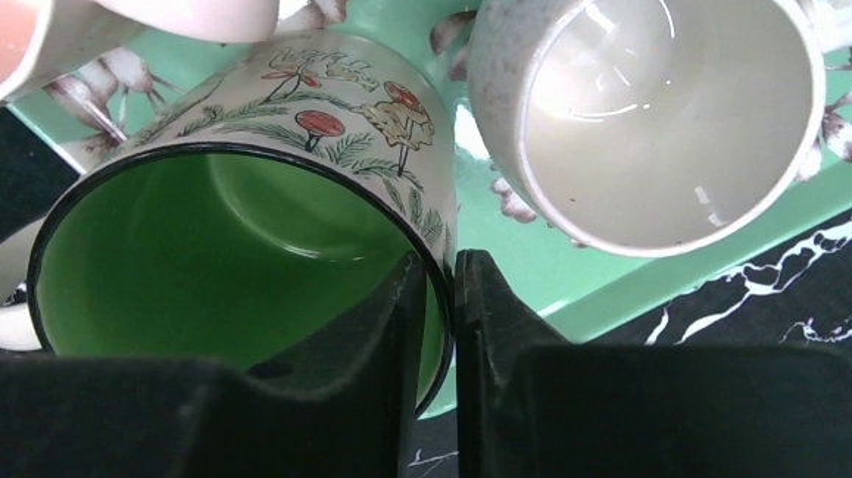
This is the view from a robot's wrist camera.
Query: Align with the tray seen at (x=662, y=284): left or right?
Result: Right
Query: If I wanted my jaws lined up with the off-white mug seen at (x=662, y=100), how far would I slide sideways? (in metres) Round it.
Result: Right by 0.08 metres
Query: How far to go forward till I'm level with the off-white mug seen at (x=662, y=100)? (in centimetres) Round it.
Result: 8 centimetres
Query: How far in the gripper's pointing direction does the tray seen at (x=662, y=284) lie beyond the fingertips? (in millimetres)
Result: 52 millimetres
